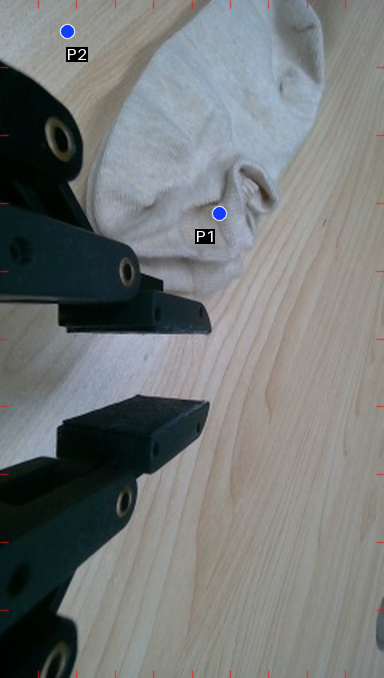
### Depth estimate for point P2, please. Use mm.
126 millimetres.

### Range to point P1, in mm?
144 millimetres.

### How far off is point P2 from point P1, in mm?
85 millimetres.

